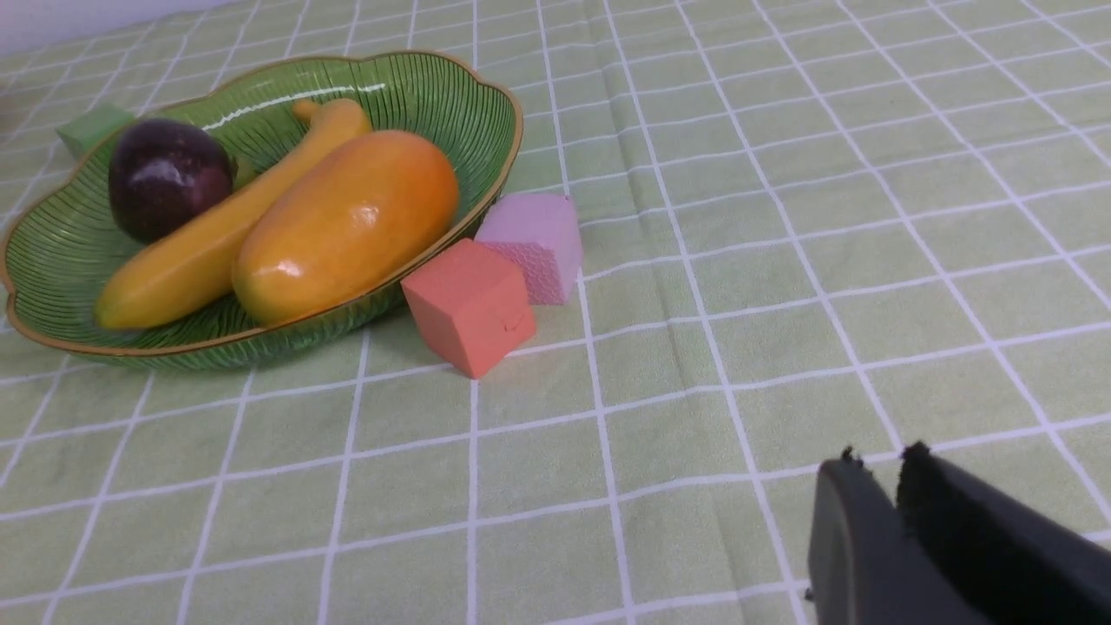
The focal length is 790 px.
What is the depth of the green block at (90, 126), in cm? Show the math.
Actual size ≈ 3.8 cm
Edge pixels: (66, 145), (118, 107)
Size in the image = √((118 - 66)² + (145 - 107)²) = 64 px
Distance = focal length · actual size / size in the image = 790 · 3.8 / 64 = 46.9 cm
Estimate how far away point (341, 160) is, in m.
0.330
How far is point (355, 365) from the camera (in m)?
0.331
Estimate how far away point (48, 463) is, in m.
0.318
